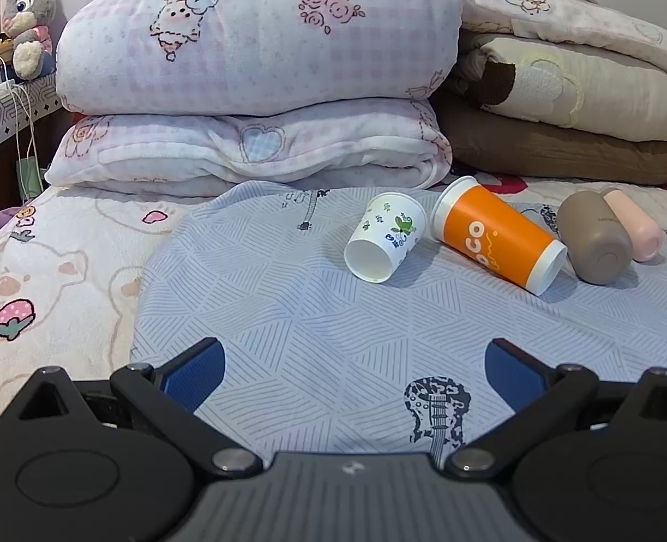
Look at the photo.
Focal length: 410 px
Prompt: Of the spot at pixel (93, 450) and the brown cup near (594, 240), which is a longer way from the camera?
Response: Probably the brown cup near (594, 240).

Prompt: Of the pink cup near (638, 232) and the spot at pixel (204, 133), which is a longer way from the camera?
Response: Probably the spot at pixel (204, 133).

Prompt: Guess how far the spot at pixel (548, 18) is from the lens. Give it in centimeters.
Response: Looks like 52.5 centimeters.

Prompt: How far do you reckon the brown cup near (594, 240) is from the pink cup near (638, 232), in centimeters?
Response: That's roughly 11.7 centimeters.

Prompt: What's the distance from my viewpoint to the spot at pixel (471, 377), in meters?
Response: Depth: 0.300 meters.

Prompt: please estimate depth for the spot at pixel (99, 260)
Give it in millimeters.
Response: 453 millimeters.

